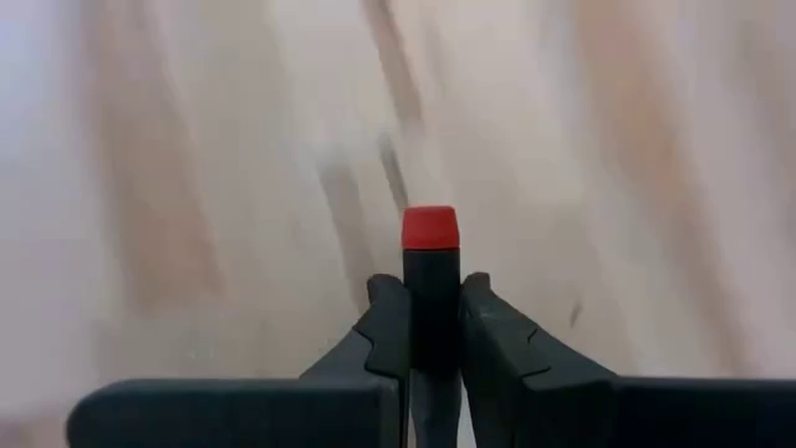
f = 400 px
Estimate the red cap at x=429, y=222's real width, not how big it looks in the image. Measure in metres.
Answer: 0.013 metres
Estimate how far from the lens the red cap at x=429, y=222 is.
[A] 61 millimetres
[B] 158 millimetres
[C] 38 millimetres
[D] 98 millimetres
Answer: D
